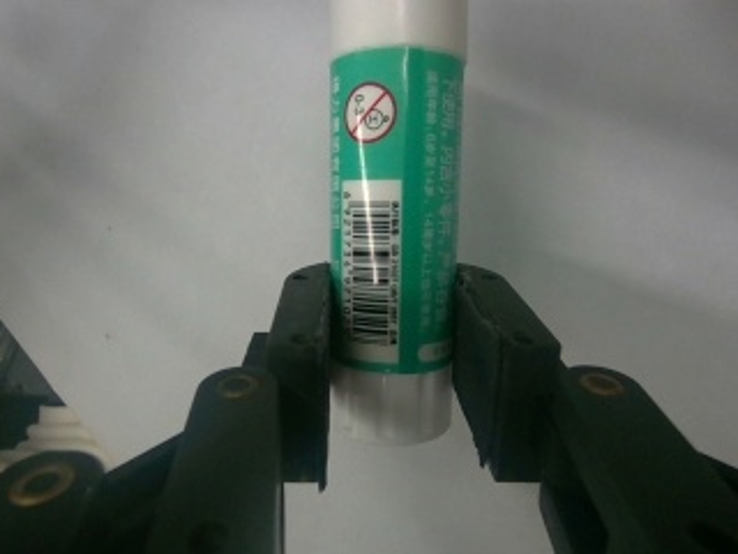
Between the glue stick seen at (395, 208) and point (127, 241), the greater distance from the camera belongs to point (127, 241).
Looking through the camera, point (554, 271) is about 118 millimeters away.
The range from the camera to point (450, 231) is 89 millimeters.
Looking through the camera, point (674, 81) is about 109 millimeters away.
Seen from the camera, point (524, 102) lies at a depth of 123 millimeters.
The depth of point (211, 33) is 172 millimeters.
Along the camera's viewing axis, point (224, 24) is 170 millimeters out.
